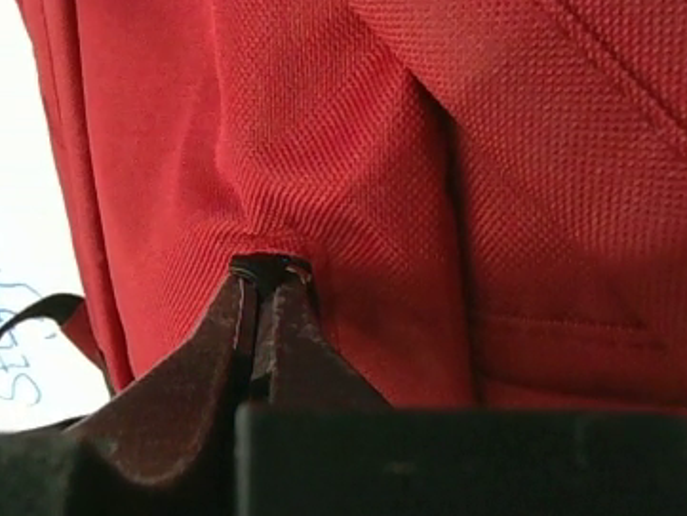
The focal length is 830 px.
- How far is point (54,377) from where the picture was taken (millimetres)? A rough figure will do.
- It's roughly 664 mm from the lens.
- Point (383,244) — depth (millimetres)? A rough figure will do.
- Around 142 mm.
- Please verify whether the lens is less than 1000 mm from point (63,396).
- Yep
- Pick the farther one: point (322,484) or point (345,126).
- That would be point (345,126).
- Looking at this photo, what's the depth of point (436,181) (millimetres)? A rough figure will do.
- Roughly 139 mm from the viewpoint.
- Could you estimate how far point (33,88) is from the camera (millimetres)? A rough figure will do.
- 538 mm, roughly.
